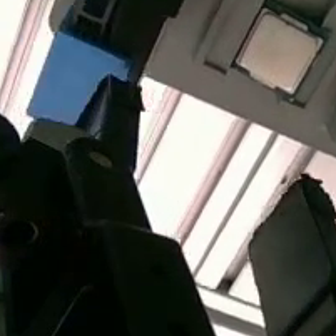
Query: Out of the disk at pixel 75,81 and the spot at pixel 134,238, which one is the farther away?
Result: disk at pixel 75,81
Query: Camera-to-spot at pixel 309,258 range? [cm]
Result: 13.1
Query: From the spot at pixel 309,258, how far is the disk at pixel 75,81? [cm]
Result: 8.0
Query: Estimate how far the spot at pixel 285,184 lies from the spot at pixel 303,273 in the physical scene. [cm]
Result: 24.7
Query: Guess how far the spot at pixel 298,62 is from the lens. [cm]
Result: 31.8
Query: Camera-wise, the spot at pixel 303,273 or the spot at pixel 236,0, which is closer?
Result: spot at pixel 303,273
